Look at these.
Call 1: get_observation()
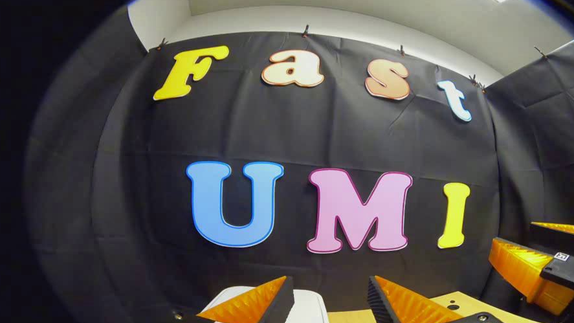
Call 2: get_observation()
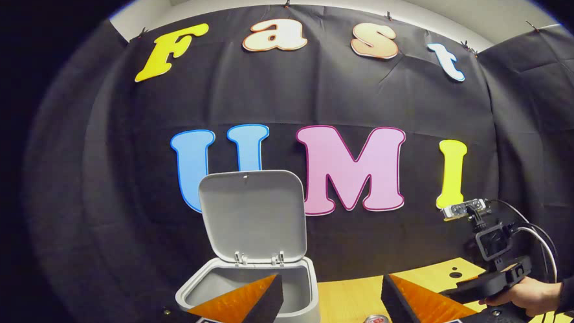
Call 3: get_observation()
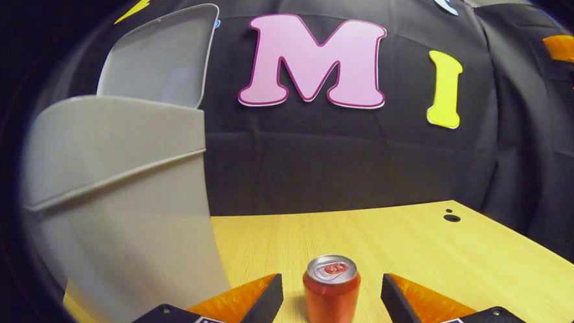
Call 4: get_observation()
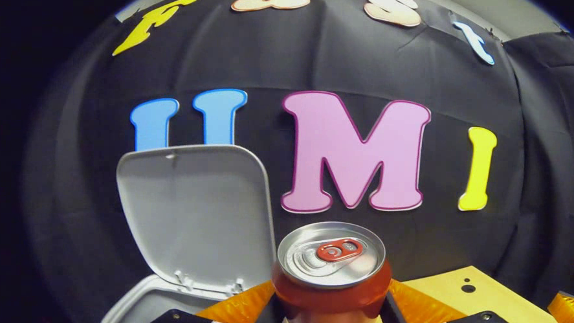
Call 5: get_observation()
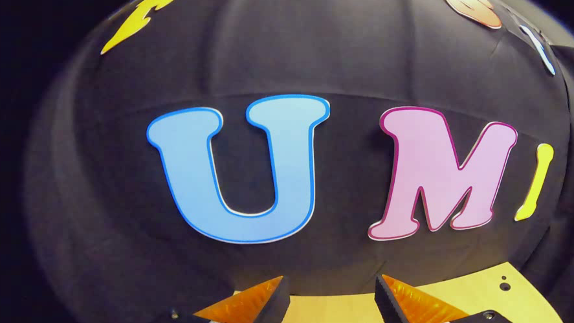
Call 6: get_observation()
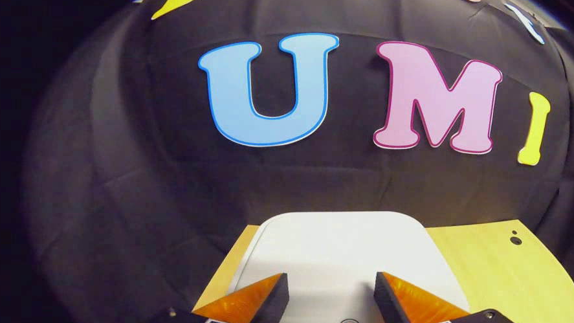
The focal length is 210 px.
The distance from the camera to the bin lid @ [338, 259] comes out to 7.0 in.
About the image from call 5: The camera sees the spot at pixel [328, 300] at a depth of 20.0 in.
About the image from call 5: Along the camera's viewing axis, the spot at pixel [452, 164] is 12.2 in out.
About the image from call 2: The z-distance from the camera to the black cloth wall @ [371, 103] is 25.4 in.
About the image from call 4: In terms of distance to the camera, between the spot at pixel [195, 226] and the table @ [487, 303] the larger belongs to the table @ [487, 303].
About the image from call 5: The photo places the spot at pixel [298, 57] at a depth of 11.7 in.
